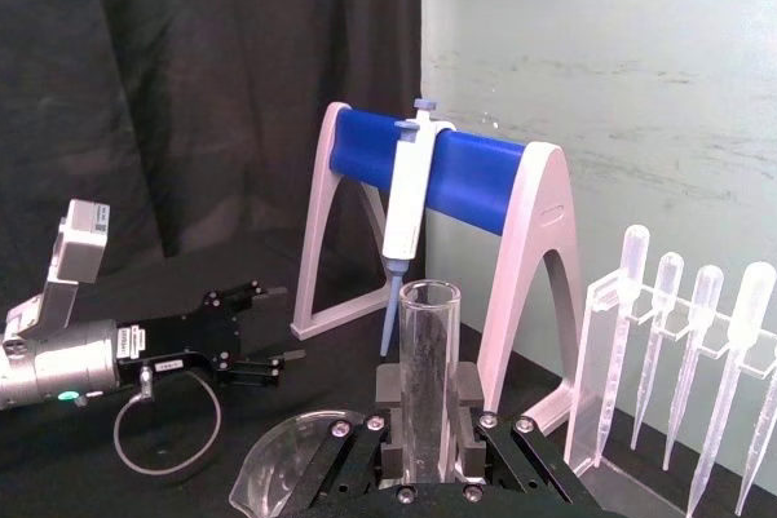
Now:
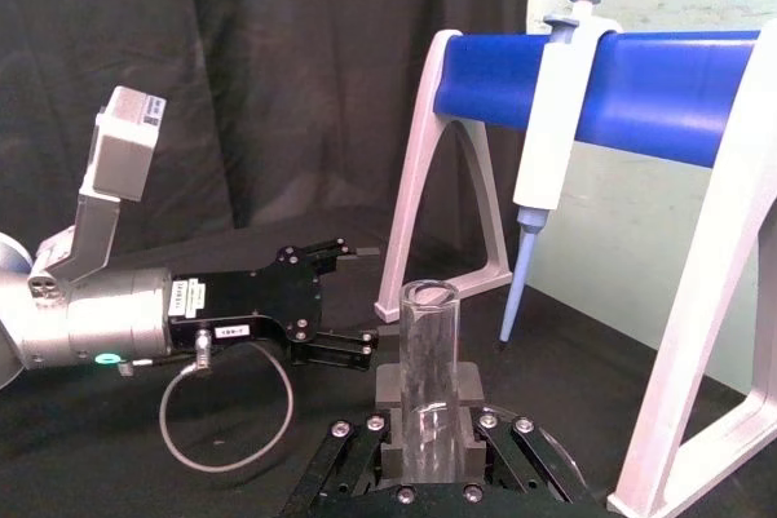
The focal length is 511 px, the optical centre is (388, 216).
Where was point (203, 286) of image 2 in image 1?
[143, 331]
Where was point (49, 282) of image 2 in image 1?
[20, 342]
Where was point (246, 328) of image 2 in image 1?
[180, 362]
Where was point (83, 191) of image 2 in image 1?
[49, 279]
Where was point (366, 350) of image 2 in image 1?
[274, 372]
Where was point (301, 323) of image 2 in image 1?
[224, 355]
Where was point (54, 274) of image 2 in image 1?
[24, 336]
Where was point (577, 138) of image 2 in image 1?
[427, 206]
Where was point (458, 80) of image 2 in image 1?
[345, 148]
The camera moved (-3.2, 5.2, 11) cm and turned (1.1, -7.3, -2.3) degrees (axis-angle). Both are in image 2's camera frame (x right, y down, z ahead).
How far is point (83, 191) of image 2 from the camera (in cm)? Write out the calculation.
Same point in image 1: (49, 279)
Lens distortion: small
With the camera's turn undone = (49, 279) rotated by (-1.1, 7.3, 2.3) degrees = (133, 273)
Parallax in y = 273 - 191 = 82 px
Pixels from centre = 273 - 216 = 57 px
Depth = (focal length * move down - pixels from centre * move ahead) / parallax = (511 * 5.2 - 57 * 11) / 82 = (2657.2 - 627) / 82 = 2030.2 / 82 = 24.8 cm
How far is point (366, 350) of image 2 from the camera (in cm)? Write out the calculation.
Same point in image 1: (274, 372)
Lens distortion: small
With the camera's turn undone = (274, 372) rotated by (-1.1, 7.3, 2.3) degrees = (334, 376)
Parallax in x = 334 - 366 = -32 px
Pixels from centre = 334 - 388 = -54 px
Depth = (focal length * move right - pixels from centre * move ahead) / parallax = (511 * (-3.2) - (-54) * 11) / (-32) = (-1635.2 - (-594)) / (-32) = -1041.2 / (-32) = 32.5 cm
